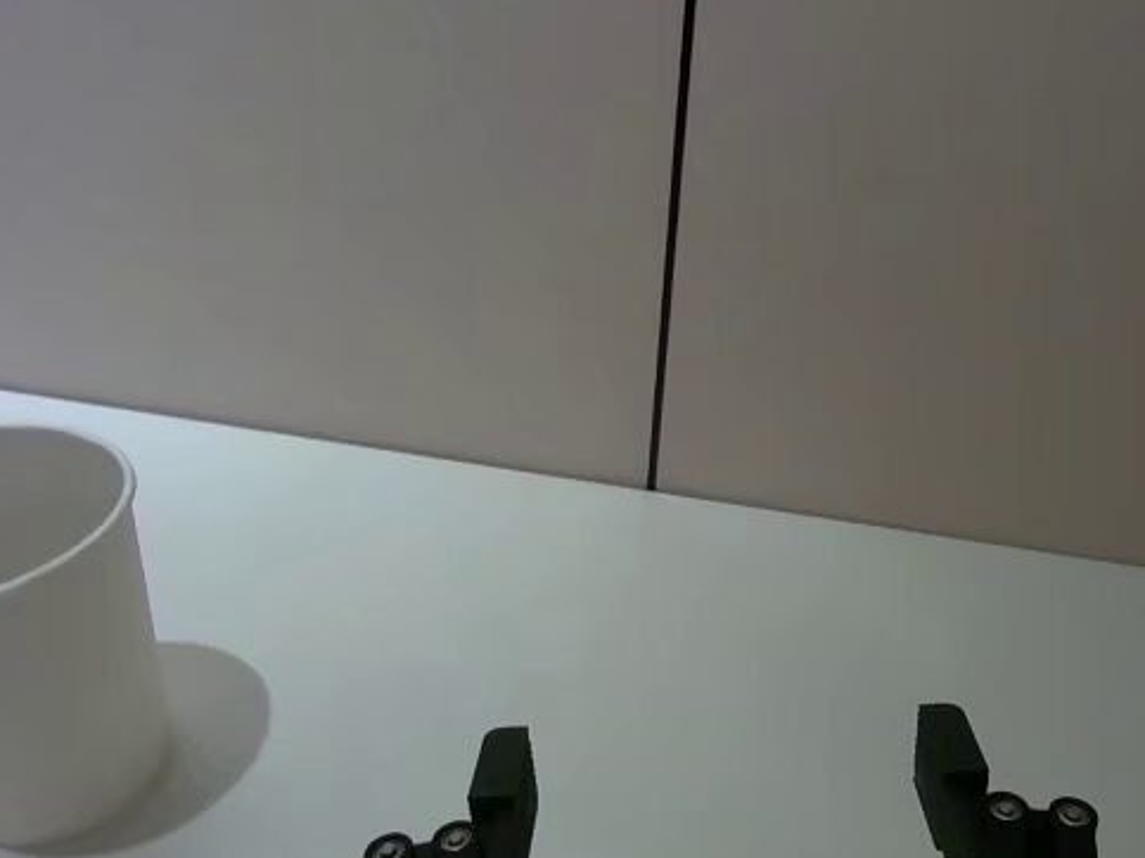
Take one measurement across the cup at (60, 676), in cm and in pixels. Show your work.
Physical span ≈ 14.0 cm
Opposite edges: (60, 432), (60, 837)
Span in pixels = 837 - 432 = 405 px
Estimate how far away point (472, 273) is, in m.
0.453
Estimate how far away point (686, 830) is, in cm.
34.2
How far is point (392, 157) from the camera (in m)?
0.423
